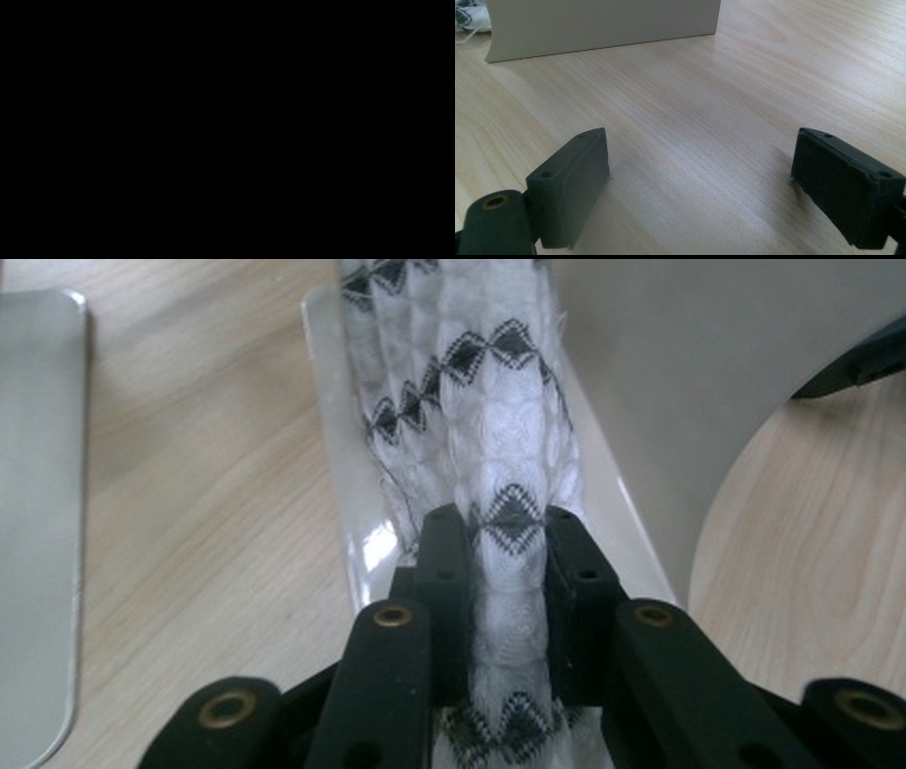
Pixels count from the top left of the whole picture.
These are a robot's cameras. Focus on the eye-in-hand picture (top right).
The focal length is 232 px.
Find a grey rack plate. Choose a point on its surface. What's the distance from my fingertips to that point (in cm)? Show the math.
Where the fingertips would meet: pixel (698, 141), depth ≈ 11.2 cm
Grey rack plate: pixel (598, 24), depth ≈ 13.4 cm
Ahead = object depth − fingertip depth = 13.4 − 11.2 = 2.2 cm
Right of the fingertips ≈ -5.6 cm
Down from the fingertips ≈ -6.7 cm
Total distance = √(ahead² + right² + down²) = √(2.2² + (-5.6)² + (-6.7)²) = 9.0 cm
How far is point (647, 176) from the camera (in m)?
0.107
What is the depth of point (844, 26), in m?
0.162
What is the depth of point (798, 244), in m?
0.094
